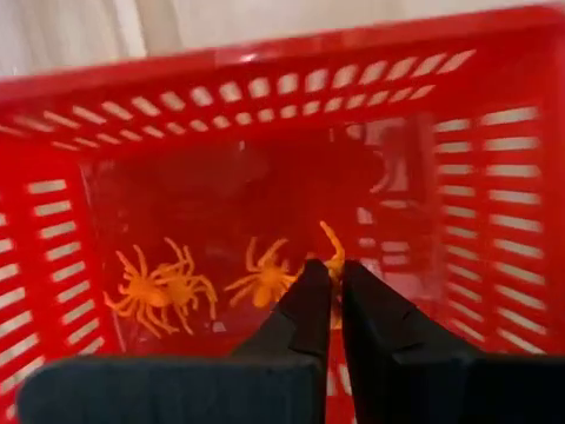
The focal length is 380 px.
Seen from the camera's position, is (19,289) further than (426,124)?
No

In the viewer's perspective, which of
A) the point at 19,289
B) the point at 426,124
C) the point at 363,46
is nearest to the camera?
the point at 363,46

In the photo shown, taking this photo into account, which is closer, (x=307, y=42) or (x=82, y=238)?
(x=307, y=42)

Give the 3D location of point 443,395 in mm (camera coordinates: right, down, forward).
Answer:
(19, 21, 43)

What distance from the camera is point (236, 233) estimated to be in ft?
0.453

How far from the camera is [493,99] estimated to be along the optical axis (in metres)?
0.101

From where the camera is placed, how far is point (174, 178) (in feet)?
0.444

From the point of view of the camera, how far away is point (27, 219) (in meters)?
0.115

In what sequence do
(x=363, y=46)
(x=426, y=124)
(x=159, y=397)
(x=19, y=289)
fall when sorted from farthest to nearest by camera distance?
(x=426, y=124), (x=19, y=289), (x=363, y=46), (x=159, y=397)

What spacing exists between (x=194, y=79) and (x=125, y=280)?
8.8 centimetres

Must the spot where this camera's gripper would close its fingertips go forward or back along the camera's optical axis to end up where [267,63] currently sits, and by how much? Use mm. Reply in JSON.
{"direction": "back", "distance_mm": 29}

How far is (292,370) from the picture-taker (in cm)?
3.4

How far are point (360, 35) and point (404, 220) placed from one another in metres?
0.077

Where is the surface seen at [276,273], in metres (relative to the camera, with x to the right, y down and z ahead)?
(-0.002, 0.023, 0.140)

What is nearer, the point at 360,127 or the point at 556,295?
the point at 556,295

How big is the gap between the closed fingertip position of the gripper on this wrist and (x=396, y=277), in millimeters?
42

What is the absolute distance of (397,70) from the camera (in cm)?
9.3

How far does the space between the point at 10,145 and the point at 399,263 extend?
0.128 metres

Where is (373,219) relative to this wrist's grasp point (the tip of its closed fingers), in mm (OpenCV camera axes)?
(18, -17, 29)

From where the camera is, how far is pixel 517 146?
0.097 meters

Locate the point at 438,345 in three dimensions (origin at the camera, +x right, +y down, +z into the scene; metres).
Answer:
(0.026, 0.022, 0.062)

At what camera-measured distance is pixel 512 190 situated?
0.333 ft

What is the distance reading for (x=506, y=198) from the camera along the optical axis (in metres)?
0.105

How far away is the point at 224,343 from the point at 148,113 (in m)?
0.088

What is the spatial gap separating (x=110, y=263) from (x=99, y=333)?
0.025 metres

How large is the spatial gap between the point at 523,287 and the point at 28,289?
0.142 metres

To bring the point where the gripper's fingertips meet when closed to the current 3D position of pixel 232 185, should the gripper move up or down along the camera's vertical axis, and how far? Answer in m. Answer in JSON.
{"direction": "up", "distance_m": 0.029}
